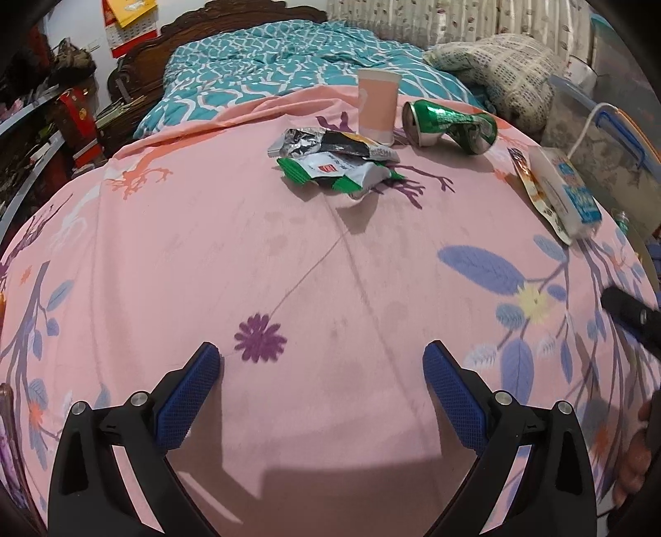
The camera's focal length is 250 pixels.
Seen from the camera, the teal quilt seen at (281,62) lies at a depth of 71.5 centimetres.
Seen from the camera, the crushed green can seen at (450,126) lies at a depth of 19.6 centimetres.
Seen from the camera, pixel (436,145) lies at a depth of 25.3 centimetres.
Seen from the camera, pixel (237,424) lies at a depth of 9.5 centimetres.
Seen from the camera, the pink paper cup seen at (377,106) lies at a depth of 21.0 centimetres.
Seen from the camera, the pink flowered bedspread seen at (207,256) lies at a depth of 15.1 centimetres.
